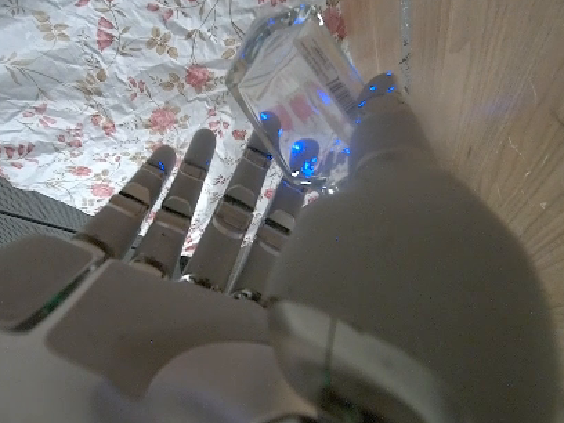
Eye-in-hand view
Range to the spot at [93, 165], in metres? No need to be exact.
0.69 m.
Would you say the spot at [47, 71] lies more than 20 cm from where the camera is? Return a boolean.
True
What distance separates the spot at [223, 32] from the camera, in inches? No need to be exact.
21 in.
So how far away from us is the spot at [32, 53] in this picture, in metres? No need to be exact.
0.46 m.
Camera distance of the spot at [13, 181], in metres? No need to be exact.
0.63 m.
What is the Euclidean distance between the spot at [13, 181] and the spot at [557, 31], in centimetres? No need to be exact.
89 cm.
